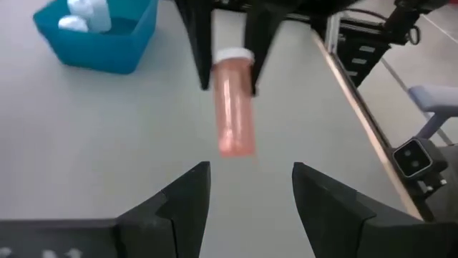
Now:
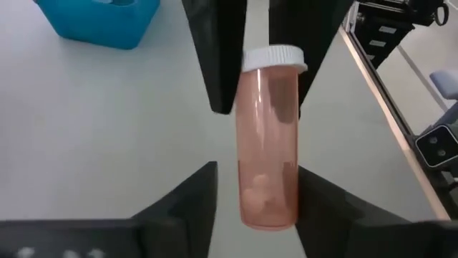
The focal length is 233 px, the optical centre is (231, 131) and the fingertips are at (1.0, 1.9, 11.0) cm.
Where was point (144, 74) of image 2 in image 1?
[141, 97]
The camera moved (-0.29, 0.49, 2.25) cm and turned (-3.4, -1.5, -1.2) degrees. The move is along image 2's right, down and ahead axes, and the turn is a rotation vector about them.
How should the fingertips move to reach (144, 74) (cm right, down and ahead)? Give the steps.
In image 1: (141, 97)
Lens distortion: small
With the camera's turn undone = (141, 97) rotated by (3.4, 1.5, 1.2) degrees = (148, 81)
Shift in y = 81 - 74 = 7 px, too small to triangulate
Depth: about 30.2 cm
Right of the camera: about -11.4 cm
Down from the camera: about -7.3 cm
Offset = (right, down, depth) - fingertips = (-11.4, -7.3, 30.2) - (1.0, 1.9, 11.0) = (-12.4, -9.2, 19.2) cm
Is that point where the fingertips would close? no
